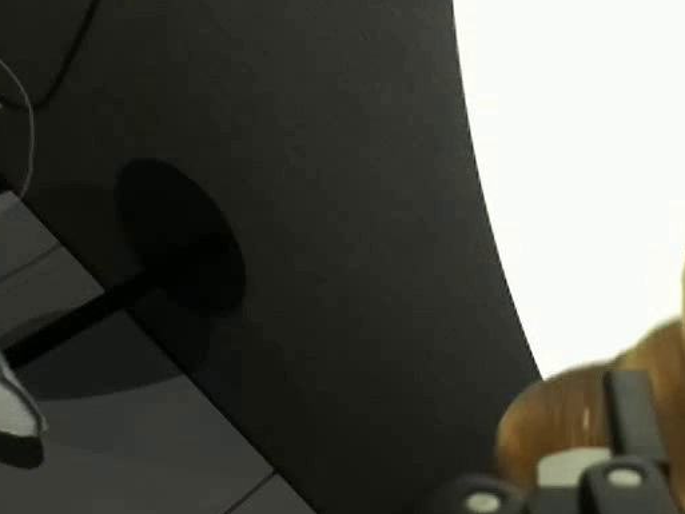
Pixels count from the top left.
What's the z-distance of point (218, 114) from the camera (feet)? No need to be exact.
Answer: 6ft
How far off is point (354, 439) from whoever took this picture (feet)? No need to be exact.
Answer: 7ft
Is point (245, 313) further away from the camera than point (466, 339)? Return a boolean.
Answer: True
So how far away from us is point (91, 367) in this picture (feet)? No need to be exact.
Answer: 8ft
